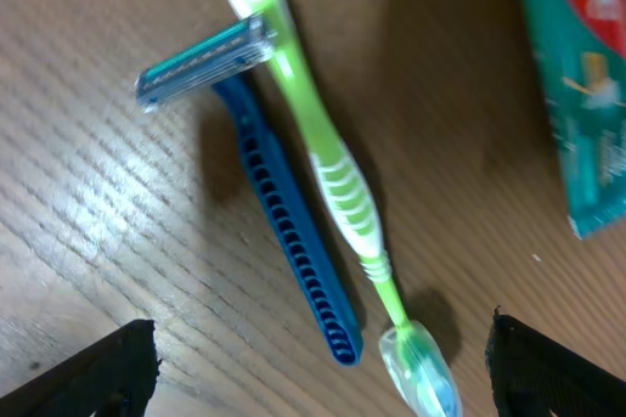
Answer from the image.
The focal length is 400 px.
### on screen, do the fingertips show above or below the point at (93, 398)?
In the image, the fingertips are above the point at (93, 398).

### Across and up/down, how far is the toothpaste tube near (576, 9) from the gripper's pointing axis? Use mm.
It's 71mm to the right and 72mm up in the gripper's frame.

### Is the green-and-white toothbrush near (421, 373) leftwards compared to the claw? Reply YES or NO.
NO.

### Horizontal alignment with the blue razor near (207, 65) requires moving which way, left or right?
From what I can see, left.

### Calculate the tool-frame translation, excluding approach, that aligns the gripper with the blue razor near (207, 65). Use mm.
The in-plane displacement from the gripper axis to the blue razor near (207, 65) amounts to 26mm to the left and 59mm up.

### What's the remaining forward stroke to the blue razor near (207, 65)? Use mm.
35mm in the pointing direction.

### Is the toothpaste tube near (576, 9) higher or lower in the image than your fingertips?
The toothpaste tube near (576, 9) is higher in the image.

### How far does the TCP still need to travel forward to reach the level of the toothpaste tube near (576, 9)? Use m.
It's 0.045m.

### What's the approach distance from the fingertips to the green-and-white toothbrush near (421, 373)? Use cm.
About 2.3cm.

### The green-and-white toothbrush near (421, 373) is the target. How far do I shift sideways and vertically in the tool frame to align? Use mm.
It's 37mm to the right and 40mm down.

